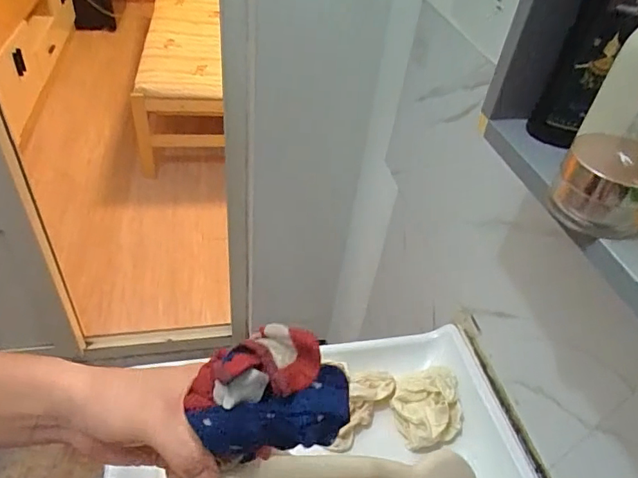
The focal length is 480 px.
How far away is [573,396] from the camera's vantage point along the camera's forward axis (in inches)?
19.11

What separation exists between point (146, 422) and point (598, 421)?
40.7 cm

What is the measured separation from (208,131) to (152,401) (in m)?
2.228

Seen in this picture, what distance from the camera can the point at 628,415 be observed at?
0.418 m

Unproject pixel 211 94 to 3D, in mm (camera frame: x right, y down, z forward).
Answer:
(-531, -719, 2354)

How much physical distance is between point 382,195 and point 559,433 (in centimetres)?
58.9

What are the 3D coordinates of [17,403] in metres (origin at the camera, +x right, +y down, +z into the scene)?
(-0.195, 0.106, 0.305)

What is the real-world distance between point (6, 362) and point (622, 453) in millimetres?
507

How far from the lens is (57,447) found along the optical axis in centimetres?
125.9

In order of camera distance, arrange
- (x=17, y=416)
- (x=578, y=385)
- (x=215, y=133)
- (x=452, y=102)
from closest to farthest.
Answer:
(x=17, y=416) < (x=578, y=385) < (x=452, y=102) < (x=215, y=133)

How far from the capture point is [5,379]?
0.308 m

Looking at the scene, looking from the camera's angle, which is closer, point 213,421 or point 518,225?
point 213,421

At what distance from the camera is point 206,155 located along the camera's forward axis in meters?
2.507

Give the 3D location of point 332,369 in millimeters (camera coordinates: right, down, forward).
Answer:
(8, 76, 278)

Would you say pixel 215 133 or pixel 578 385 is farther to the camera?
pixel 215 133

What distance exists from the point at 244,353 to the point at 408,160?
0.678m

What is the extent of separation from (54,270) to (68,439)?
3.351 feet

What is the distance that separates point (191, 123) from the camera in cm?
239.7

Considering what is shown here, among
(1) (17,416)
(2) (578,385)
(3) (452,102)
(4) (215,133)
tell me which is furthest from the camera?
(4) (215,133)

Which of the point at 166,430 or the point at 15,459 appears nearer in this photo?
the point at 166,430

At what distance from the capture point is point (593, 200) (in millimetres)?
306

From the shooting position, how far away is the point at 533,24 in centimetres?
36.9

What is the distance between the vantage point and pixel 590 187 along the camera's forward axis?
0.303 m
